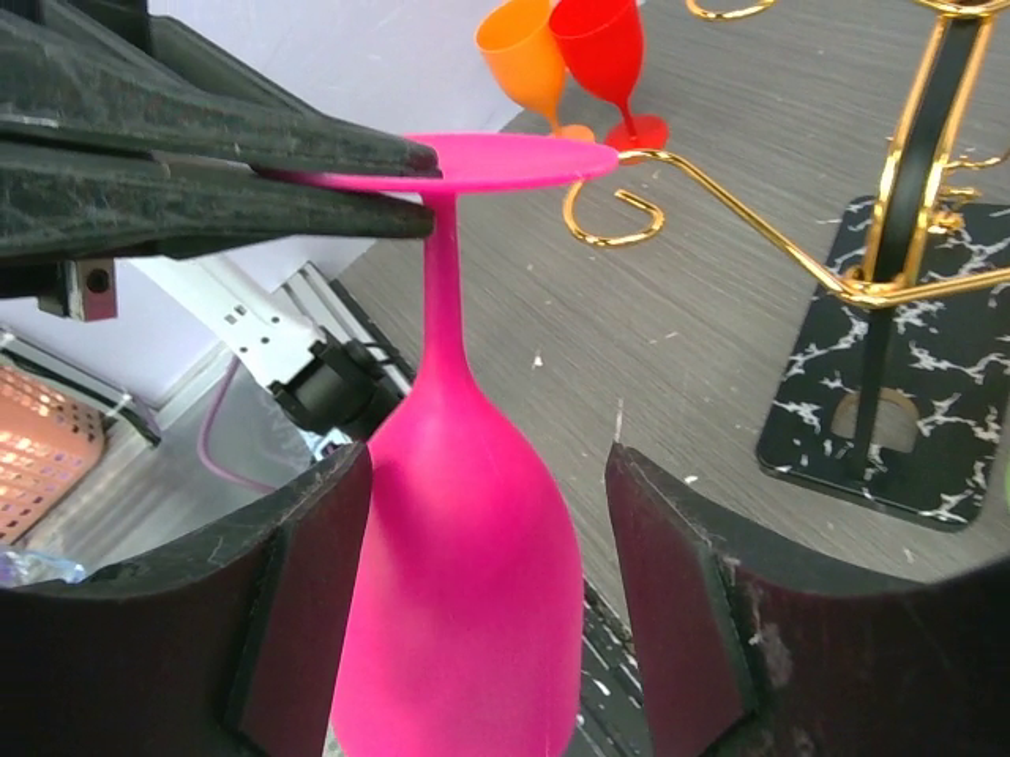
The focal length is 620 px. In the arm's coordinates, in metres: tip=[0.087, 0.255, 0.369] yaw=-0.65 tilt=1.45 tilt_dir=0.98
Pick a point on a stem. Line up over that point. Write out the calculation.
Stem: at (444, 354)
Going straight down, the gripper lands at: (487, 459)
Offset right in the picture ≈ -0.002 m
Offset up in the picture ≈ 0.019 m
Picture right, in the arm's axes = (cos(yaw), sin(yaw)) = (cos(-0.65), sin(-0.65)) = (0.796, -0.605)
Picture up, in the arm's axes = (-sin(yaw), cos(yaw)) = (0.605, 0.796)
Move = offset right * picture right + offset up * picture up = -0.002 * (0.796, -0.605) + 0.019 * (0.605, 0.796) = (0.010, 0.016) m
Goal = tip + move = (0.087, 0.255) + (0.010, 0.016) = (0.097, 0.271) m
Distance to move = sqrt(0.010^2 + 0.016^2) = 0.019 m
Lined up to begin with (within 0.02 m)? 0.019 < 0.02, so yes
